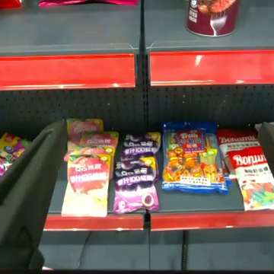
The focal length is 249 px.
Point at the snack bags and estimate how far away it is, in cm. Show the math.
Pixel: (189, 155)
Opposite edges: (163, 157), (221, 157)
Apparent size = 221 - 163 = 58 px
Actual size ≈ 15.6 cm
Depth = focal length × actual size / apparent size = 249 × 15.6 / 58 = 67.0 cm
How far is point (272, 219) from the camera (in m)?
0.601
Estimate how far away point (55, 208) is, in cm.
60.5
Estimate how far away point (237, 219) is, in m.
0.599
